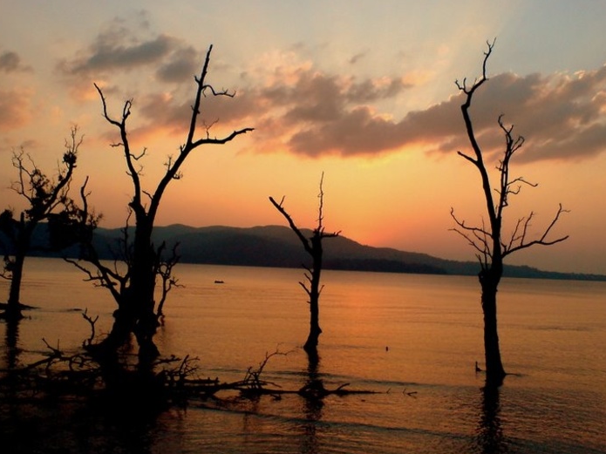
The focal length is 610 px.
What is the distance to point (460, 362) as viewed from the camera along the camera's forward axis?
36.6 meters

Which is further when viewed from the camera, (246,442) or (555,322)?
(555,322)

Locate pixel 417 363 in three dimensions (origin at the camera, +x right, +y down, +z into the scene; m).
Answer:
(6.60, 7.92, 35.22)

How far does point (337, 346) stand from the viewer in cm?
4243

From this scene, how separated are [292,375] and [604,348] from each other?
32976 mm

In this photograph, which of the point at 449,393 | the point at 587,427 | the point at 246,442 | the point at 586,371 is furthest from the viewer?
the point at 586,371

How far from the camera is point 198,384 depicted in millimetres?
22216

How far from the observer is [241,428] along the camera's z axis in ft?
57.2

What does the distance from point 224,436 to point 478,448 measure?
7121 mm

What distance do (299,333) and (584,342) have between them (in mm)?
25896

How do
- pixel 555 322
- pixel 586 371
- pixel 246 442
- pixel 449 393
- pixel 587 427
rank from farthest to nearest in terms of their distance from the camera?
pixel 555 322, pixel 586 371, pixel 449 393, pixel 587 427, pixel 246 442

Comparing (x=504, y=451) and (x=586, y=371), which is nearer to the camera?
(x=504, y=451)

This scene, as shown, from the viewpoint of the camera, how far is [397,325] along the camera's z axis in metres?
64.4

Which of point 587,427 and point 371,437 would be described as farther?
point 587,427

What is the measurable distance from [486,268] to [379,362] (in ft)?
39.0

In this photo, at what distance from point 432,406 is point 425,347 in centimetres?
2200

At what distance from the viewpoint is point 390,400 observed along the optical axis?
2362 cm

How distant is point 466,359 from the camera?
3805 centimetres

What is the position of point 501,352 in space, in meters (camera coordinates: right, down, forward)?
(14.37, 9.08, 44.01)

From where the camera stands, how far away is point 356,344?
145ft

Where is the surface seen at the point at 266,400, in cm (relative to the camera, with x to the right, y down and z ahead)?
(-129, 612, 2152)

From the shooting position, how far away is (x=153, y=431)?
16.4 metres

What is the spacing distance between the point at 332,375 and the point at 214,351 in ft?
30.3
